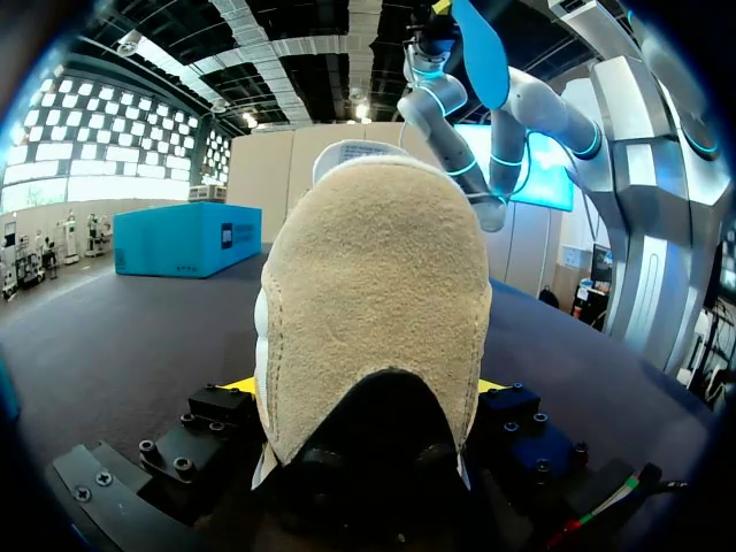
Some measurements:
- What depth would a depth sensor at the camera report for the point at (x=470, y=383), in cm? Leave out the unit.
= 6.0
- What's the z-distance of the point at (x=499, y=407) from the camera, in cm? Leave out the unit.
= 6.2
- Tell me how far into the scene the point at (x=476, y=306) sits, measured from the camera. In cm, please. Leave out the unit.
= 6.3
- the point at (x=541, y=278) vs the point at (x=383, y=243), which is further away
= point at (x=541, y=278)
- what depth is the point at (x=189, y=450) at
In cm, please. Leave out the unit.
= 3.7
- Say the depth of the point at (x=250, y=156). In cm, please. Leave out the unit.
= 223.2
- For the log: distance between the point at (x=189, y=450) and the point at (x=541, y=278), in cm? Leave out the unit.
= 236.1
